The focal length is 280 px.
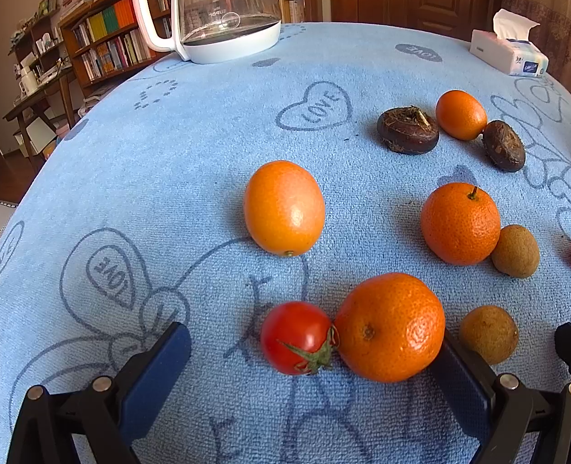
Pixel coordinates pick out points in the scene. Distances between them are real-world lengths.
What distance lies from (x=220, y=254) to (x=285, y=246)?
1.46 inches

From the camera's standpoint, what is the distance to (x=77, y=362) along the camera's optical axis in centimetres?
9.8

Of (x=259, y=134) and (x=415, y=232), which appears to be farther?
(x=259, y=134)

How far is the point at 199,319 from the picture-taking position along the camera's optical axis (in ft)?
0.375

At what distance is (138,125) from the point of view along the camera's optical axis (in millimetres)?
222

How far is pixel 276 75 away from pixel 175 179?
0.159m

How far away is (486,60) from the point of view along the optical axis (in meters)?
0.293

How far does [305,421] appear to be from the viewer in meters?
0.083

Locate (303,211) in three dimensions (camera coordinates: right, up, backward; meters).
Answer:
(0.007, 0.008, -0.113)

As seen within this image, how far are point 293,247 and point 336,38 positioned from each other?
0.364 metres

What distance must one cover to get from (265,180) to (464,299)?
0.103 metres

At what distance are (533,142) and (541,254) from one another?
5.27 inches

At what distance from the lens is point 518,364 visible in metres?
0.081

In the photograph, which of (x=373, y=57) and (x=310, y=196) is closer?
(x=310, y=196)

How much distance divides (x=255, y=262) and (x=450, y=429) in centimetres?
11.2

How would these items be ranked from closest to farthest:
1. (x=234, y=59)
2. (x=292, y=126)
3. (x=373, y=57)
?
(x=292, y=126) → (x=373, y=57) → (x=234, y=59)

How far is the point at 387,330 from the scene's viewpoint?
7.7cm

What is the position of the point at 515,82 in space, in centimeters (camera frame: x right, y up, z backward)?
(31.0, 21.4, -24.5)

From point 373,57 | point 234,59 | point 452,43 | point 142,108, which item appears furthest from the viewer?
point 452,43

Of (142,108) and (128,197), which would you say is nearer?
(128,197)

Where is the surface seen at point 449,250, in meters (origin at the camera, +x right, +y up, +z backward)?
(0.070, -0.007, -0.105)

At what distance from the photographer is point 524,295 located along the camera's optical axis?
99mm

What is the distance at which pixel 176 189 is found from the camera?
6.53 inches
